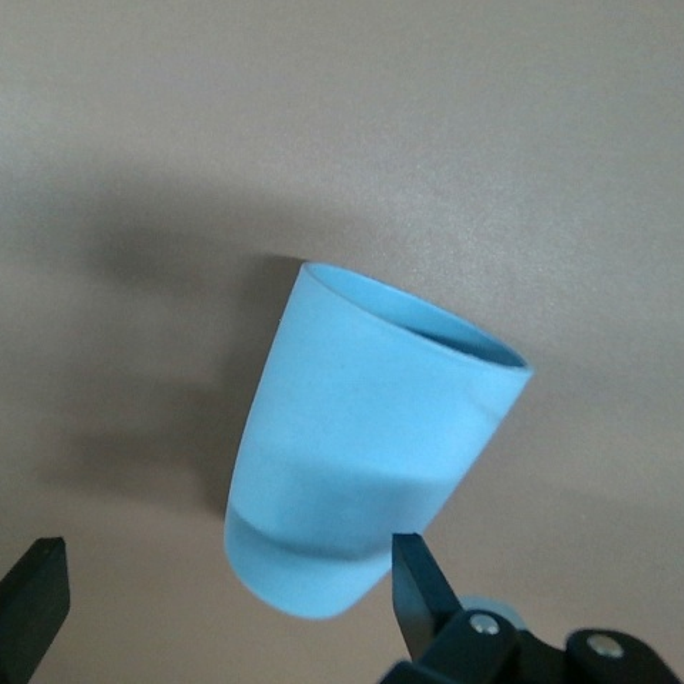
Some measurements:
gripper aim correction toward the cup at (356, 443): right by 3.5 cm, up by 3.4 cm
